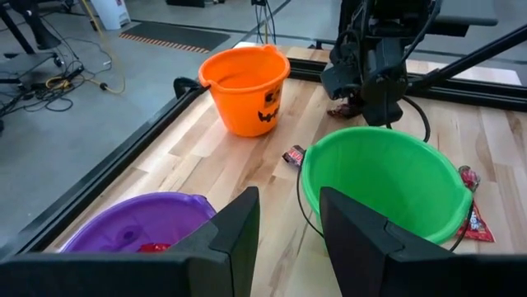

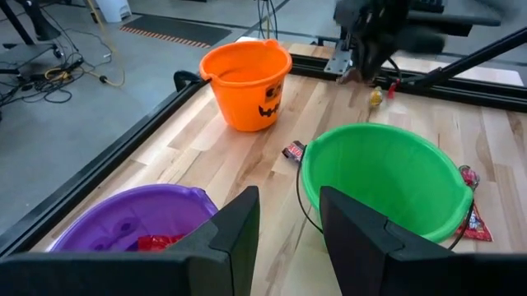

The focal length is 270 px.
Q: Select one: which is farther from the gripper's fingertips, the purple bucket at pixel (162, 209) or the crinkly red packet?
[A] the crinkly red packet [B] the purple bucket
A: [A] the crinkly red packet
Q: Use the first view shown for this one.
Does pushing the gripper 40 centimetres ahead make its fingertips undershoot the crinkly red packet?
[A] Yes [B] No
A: [B] No
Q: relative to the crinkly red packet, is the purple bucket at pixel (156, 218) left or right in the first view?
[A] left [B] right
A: [A] left
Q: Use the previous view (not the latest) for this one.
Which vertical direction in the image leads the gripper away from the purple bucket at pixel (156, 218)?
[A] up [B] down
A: [A] up
